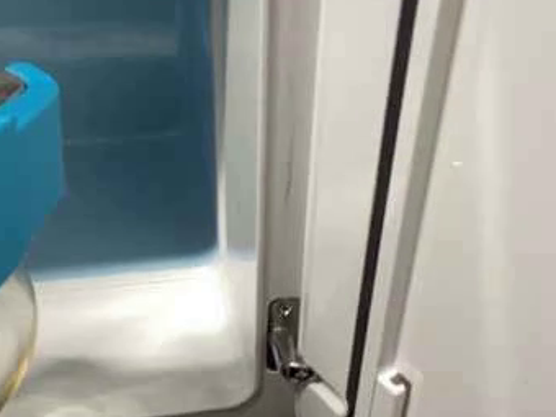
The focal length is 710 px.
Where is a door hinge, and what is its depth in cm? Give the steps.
Location: (283, 311)
Opposite edges: (275, 299), (295, 385)
Apparent size = √((295 - 275)² + (385 - 299)²) = 88 px
True size ≈ 3.0 cm
Depth = focal length × true size / apparent size = 710 × 3.0 / 88 = 24.2 cm
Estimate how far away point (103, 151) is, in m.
0.409
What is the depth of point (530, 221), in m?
0.153
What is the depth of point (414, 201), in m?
0.177
